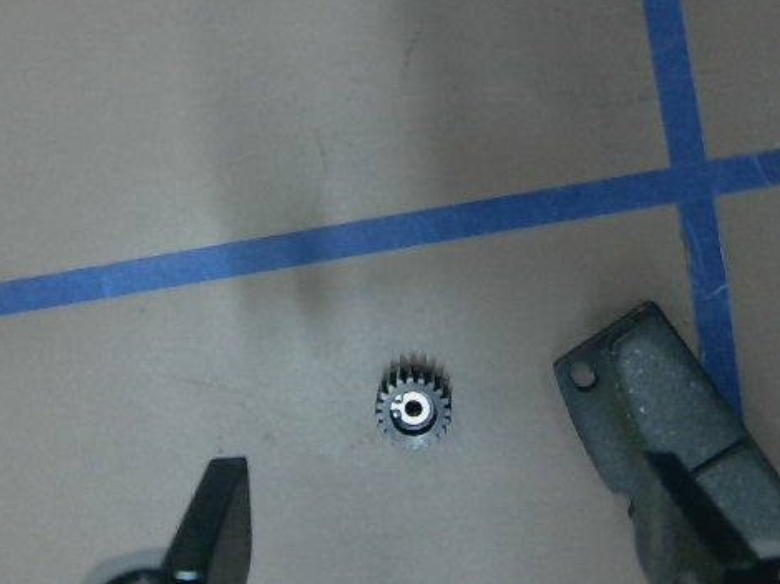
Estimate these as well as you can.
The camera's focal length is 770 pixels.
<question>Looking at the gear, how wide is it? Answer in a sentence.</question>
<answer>It measures about 0.8 inches.</answer>
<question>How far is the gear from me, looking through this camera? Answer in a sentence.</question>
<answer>Its depth is about 8.9 inches.</answer>
